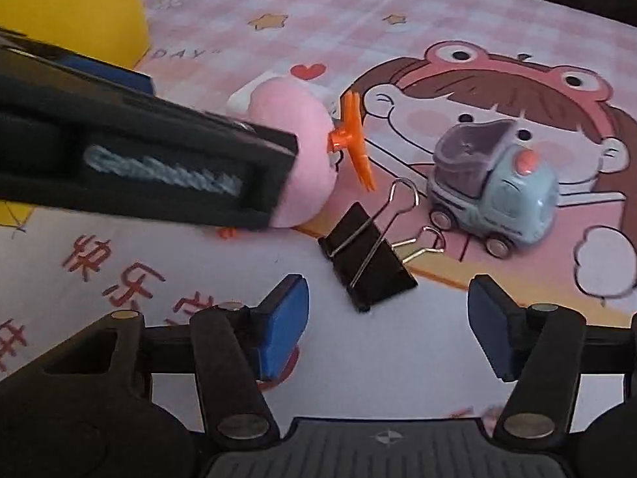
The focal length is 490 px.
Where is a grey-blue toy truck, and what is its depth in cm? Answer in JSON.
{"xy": [491, 176], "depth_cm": 20.1}
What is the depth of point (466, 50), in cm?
36.3
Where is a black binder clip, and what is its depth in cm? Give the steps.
Pixel: (367, 251)
Opposite edges: (360, 204), (409, 289)
Size in pixels = sqrt((409 - 360)^2 + (289 - 204)^2) = 98 px
True size ≈ 4.2 cm
Depth = focal length * true size / size in pixels = 490 * 4.2 / 98 = 21.0 cm
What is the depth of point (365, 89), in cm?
31.8
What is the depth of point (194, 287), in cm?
19.7
